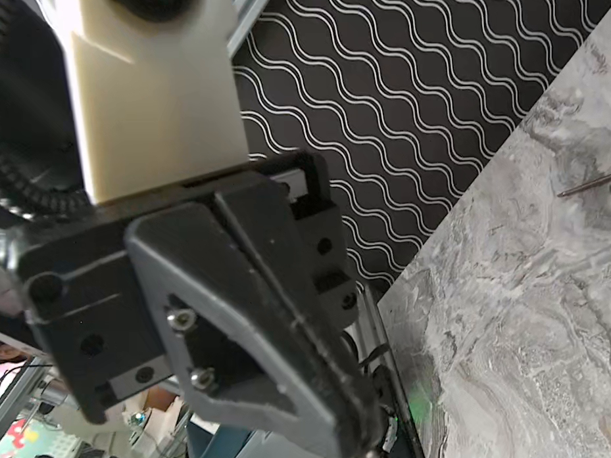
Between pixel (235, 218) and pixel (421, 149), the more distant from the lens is pixel (421, 149).
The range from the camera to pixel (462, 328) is 0.499 meters.
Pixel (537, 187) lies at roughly 0.509 meters from the camera.
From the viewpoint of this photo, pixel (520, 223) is 0.502 meters away.
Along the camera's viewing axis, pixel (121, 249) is 0.137 meters out.
